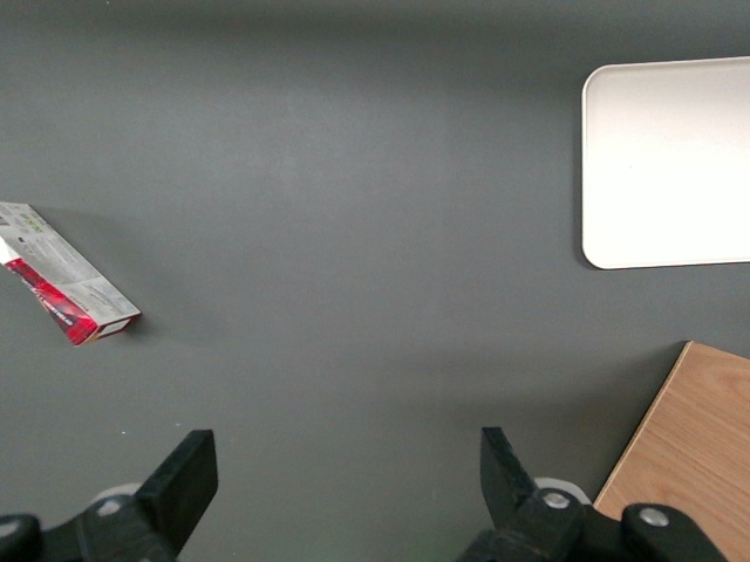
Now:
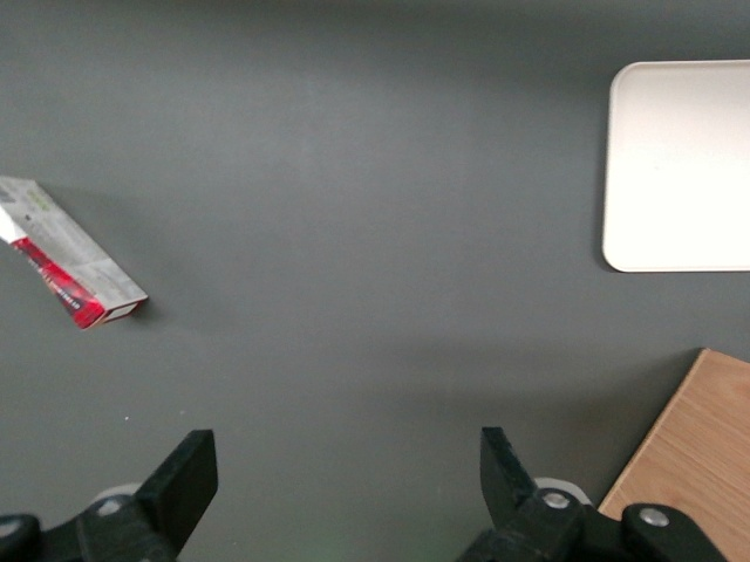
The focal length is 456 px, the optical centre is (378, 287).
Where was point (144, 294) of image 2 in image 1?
[137, 310]
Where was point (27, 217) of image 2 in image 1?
[20, 239]
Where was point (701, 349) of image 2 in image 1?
[685, 342]
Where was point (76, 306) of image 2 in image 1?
[69, 323]
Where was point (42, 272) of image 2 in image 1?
[36, 291]
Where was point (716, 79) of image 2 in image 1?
[682, 79]
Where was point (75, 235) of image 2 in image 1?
[68, 255]
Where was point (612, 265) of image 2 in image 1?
[593, 263]
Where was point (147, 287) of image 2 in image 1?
[139, 303]
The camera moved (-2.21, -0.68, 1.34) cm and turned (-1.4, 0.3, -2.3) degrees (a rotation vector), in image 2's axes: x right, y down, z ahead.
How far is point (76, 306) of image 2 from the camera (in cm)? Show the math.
In image 1: (69, 323)
Lens distortion: small
Corrected for the turn = (69, 323) rotated by (1.4, -0.3, 2.3) degrees = (65, 299)
Shift in x = 65 - 76 = -11 px
Pixels from centre = 65 - 378 = -313 px
Depth = (focal length · move right - pixels from centre · move ahead) / shift = (456 · (-2.21) - (-313) · 1.34) / (-11) = (-1007.76 - (-419.42)) / (-11) = -588.34 / (-11) = 53.5 cm
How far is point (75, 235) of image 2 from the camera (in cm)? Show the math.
In image 1: (68, 255)
Lens distortion: small
Corrected for the turn = (68, 255) rotated by (1.4, -0.3, 2.3) degrees = (66, 231)
Shift in x = 66 - 75 = -9 px, too small to triangulate
Depth ≈ 59.6 cm
